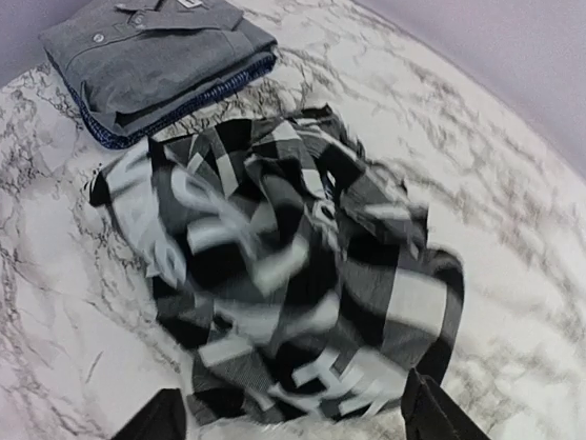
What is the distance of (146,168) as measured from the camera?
0.624ft

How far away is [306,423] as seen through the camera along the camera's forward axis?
235mm

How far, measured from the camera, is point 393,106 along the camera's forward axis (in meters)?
0.409

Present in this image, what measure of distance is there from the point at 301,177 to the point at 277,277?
0.322ft

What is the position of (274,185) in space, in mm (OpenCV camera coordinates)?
(-13, -23, 242)

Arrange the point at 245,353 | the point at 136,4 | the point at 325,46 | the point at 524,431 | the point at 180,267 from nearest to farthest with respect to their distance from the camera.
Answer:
1. the point at 180,267
2. the point at 245,353
3. the point at 524,431
4. the point at 136,4
5. the point at 325,46

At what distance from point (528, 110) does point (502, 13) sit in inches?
5.88

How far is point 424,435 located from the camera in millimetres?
82

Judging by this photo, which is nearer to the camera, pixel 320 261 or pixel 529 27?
pixel 320 261

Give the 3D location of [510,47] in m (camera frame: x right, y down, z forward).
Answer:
(0.313, -0.246, 0.416)

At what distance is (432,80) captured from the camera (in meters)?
0.451

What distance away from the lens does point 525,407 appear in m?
0.252

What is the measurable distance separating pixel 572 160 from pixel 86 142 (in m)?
0.641

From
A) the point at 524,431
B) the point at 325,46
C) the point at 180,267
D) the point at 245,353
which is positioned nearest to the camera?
the point at 180,267

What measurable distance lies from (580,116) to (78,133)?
0.641 m

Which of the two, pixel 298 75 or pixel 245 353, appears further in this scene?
pixel 298 75

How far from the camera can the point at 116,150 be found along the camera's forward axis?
33.3 cm

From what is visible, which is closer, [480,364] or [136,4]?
[480,364]

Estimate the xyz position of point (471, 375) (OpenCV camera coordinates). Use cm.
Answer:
(15.4, 13.2, 26.5)

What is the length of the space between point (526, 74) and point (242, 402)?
0.537 metres

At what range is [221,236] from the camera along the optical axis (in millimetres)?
180

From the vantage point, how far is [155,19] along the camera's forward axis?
1.152ft

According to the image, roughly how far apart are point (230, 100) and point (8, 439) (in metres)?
0.395
